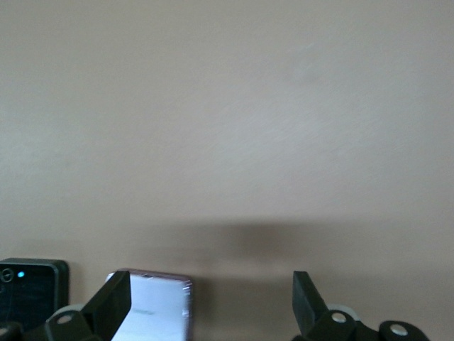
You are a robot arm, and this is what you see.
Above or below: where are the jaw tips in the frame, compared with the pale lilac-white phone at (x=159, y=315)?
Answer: In the frame, the jaw tips are above the pale lilac-white phone at (x=159, y=315).
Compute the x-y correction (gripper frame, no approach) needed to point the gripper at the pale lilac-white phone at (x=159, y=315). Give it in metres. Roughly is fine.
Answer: The in-plane displacement from the gripper axis to the pale lilac-white phone at (x=159, y=315) amounts to 0.05 m to the left and 0.06 m down.
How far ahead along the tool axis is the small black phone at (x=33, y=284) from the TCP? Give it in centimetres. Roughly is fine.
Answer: Roughly 8 cm.
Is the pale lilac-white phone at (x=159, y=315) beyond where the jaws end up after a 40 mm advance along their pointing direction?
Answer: Yes.
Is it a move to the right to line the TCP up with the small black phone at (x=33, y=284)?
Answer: No.
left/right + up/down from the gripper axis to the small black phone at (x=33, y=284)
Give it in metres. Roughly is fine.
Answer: To line the gripper up with the small black phone at (x=33, y=284) in its own frame, it should move 0.17 m to the left and 0.05 m down.
